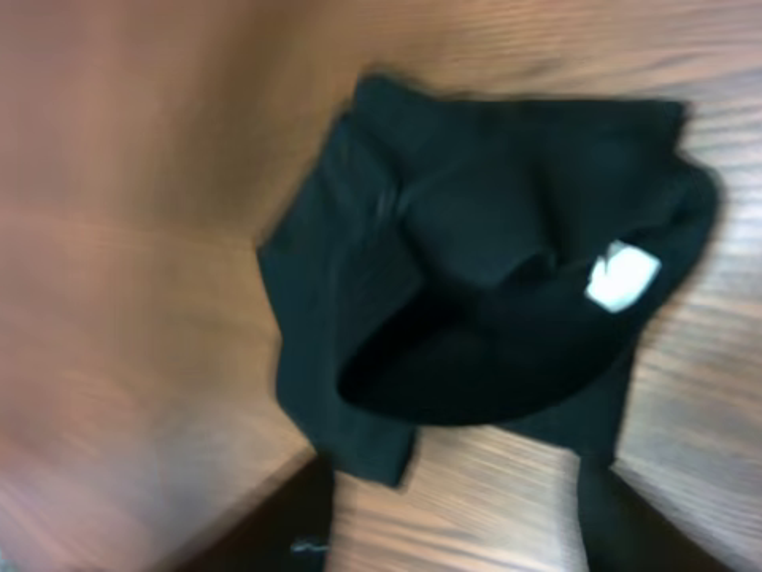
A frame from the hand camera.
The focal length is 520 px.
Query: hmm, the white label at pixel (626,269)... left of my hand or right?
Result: Confirmed: right.
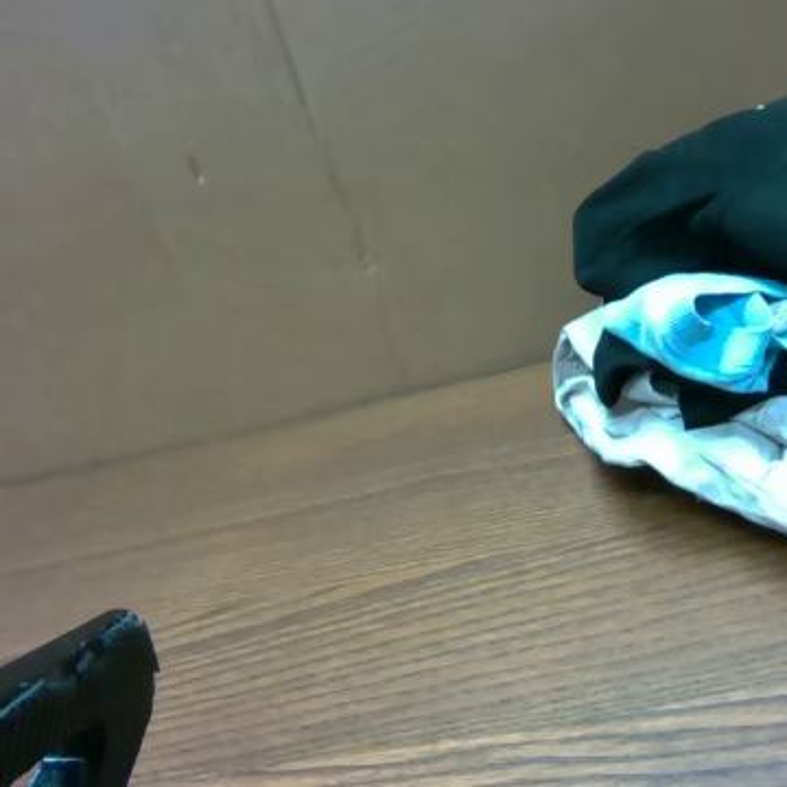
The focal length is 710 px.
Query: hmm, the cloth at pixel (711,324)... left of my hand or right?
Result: Confirmed: right.
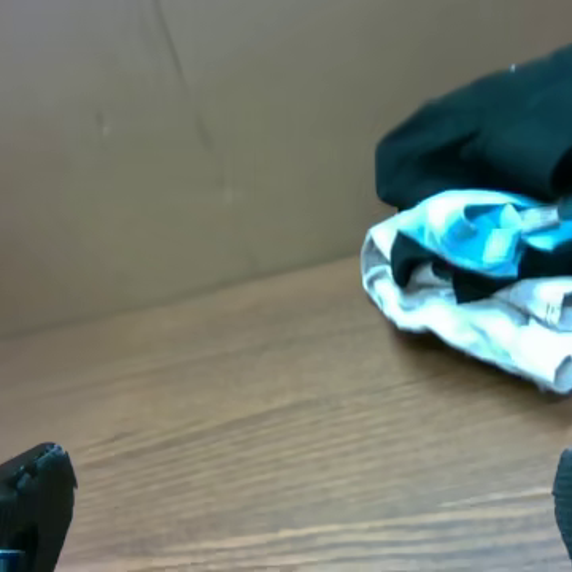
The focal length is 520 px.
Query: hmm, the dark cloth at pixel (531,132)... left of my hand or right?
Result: Confirmed: right.
